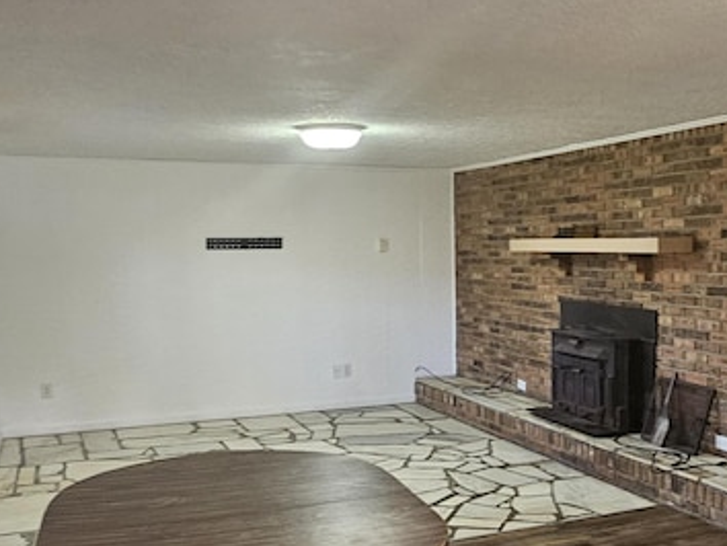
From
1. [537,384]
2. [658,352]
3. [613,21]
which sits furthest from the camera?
[537,384]

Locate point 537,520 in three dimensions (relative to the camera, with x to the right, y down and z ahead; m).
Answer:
(0.90, 1.28, 4.24)

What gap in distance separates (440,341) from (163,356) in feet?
7.94

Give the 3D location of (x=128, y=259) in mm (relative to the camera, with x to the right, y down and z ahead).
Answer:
(-1805, -93, 6831)

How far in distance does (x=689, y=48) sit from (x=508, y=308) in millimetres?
4038

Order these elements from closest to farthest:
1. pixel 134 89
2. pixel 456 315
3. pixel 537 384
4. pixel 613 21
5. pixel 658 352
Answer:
pixel 613 21
pixel 134 89
pixel 658 352
pixel 537 384
pixel 456 315

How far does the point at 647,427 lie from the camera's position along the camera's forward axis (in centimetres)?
500

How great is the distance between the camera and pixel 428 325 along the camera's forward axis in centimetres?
766

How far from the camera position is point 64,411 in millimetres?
6736

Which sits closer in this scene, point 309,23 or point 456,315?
point 309,23

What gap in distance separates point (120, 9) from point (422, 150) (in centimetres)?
375

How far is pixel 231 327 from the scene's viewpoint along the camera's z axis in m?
7.10

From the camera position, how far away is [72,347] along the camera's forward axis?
671 centimetres

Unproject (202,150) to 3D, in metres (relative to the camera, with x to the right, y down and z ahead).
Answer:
(-1.11, -0.85, 6.15)

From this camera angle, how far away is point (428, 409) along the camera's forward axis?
283 inches

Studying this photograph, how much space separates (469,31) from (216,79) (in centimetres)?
123

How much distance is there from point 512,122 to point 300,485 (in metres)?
2.78

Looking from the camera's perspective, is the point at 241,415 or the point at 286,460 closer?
the point at 286,460

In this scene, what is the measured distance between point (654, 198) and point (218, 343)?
3.74m

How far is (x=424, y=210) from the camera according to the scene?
7600 millimetres

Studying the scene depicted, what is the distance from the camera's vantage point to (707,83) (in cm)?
351

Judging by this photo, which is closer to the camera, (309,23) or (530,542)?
(309,23)

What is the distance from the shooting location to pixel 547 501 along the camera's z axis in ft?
14.8
